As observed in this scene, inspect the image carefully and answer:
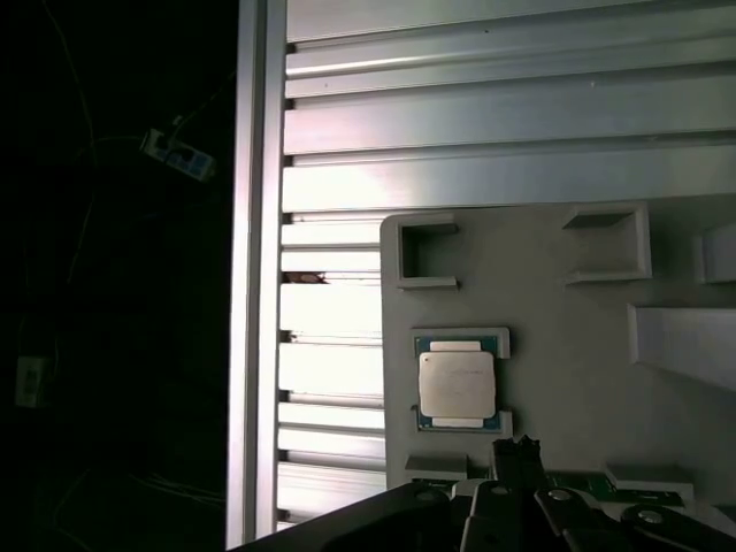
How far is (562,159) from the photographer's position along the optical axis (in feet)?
0.85

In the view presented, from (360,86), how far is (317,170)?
0.06 meters

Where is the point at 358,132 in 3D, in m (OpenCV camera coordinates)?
(-0.005, -0.098, 0.294)

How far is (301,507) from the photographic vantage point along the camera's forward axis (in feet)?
0.96

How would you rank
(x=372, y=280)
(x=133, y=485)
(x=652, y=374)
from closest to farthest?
(x=652, y=374) → (x=372, y=280) → (x=133, y=485)

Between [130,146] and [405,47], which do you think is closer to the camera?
[405,47]

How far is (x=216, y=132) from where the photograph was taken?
1.34 meters

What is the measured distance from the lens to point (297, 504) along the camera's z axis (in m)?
0.29

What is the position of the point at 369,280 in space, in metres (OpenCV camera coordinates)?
(0.002, -0.003, 0.289)

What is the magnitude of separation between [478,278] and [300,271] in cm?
11.5

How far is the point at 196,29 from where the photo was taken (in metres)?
1.38

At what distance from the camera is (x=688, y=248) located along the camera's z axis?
23.2cm

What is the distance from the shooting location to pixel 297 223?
0.30 metres

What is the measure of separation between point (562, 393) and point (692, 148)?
0.485 ft

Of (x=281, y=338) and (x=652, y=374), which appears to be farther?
(x=281, y=338)

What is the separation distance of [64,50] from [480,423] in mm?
1883

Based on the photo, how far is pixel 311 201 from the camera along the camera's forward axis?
0.985 ft

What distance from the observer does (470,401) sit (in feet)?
0.81

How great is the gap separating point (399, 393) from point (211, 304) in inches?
45.39

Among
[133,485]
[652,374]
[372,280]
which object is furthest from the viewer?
[133,485]

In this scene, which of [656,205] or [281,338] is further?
[281,338]

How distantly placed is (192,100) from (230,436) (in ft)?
4.35

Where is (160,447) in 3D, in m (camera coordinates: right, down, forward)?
(-0.613, 0.486, 1.348)
